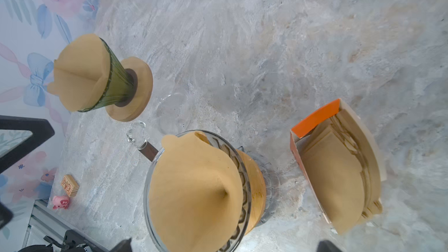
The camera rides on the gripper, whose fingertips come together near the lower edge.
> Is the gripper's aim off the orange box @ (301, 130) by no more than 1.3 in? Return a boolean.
false
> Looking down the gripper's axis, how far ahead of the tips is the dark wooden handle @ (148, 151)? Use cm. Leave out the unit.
22.9
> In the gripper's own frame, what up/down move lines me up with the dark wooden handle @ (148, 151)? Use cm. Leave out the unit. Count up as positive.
-7.9
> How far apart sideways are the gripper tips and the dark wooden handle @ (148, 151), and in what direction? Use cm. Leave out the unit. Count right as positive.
-12.7
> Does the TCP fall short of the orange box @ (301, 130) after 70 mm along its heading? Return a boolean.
true
